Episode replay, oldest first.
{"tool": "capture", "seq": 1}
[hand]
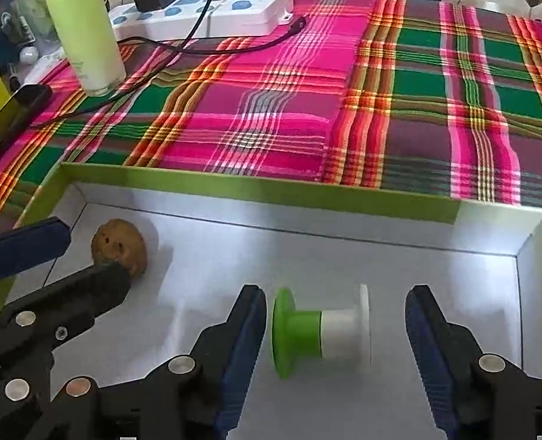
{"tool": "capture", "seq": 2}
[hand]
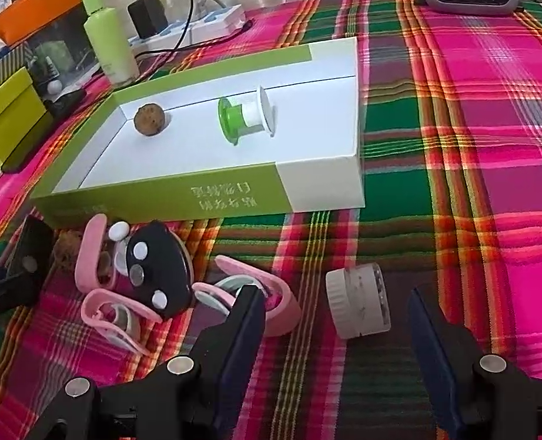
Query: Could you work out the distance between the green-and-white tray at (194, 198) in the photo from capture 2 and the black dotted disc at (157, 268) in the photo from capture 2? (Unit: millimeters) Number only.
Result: 46
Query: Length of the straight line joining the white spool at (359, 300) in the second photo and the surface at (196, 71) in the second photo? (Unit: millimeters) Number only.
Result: 245
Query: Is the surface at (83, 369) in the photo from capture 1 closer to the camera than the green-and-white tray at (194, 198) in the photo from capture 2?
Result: Yes.
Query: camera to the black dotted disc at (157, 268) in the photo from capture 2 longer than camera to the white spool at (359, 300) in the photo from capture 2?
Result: Yes.
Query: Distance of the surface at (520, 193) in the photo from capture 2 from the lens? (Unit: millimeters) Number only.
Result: 149
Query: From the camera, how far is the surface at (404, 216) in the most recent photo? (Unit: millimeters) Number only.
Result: 163
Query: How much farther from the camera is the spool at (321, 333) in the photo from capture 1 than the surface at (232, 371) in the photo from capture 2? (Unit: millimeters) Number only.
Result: 28
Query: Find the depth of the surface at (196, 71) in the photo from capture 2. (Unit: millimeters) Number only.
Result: 286
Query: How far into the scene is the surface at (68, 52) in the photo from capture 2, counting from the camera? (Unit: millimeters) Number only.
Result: 562
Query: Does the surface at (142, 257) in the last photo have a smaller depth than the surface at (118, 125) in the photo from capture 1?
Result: Yes.
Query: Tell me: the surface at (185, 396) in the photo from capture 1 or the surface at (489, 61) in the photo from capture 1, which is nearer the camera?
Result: surface at (185, 396) in the photo from capture 1
